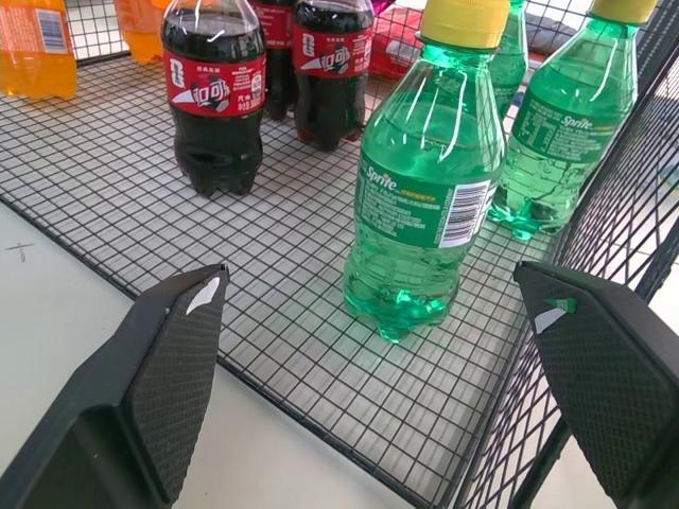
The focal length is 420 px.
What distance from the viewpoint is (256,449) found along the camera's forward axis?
0.606ft

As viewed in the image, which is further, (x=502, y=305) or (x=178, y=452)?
(x=502, y=305)

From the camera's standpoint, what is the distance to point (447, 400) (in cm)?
21.6

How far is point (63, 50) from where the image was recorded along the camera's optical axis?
35.0 cm

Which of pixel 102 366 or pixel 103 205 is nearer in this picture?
pixel 102 366

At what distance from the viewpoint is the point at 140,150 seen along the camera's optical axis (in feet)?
1.124

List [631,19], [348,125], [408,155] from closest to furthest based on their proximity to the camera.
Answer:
[408,155] → [631,19] → [348,125]

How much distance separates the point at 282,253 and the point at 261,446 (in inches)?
4.92

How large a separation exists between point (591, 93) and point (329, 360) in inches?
8.47

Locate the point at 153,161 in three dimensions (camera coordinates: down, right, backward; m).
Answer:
(-0.074, -0.145, -0.332)

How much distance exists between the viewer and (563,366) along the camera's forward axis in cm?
8.2

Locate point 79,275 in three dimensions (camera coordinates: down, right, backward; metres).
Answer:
(0.012, -0.149, -0.240)

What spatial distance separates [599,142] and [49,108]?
0.438 meters

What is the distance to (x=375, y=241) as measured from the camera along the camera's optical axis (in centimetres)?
20.2

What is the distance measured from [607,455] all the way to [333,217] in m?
0.253

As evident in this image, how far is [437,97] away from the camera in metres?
0.163

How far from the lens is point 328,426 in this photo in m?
0.197

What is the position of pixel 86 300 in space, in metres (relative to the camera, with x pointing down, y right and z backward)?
(0.025, -0.137, -0.228)

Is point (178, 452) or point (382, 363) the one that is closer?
point (178, 452)

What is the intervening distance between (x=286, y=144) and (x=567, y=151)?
0.223 metres

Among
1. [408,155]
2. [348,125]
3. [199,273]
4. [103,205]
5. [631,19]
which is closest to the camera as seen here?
[199,273]

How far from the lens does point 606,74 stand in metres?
0.240

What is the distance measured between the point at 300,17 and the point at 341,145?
0.115 meters
